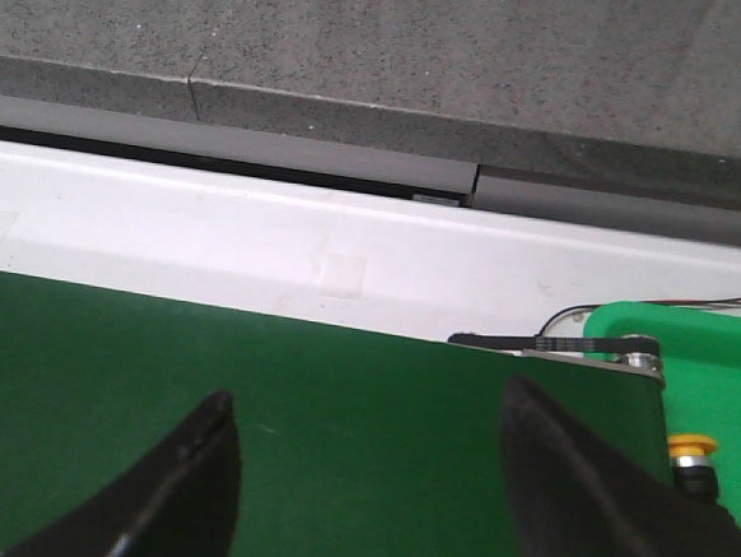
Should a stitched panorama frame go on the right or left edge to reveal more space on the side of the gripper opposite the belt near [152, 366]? right
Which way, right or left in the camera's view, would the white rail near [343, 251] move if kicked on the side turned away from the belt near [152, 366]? left
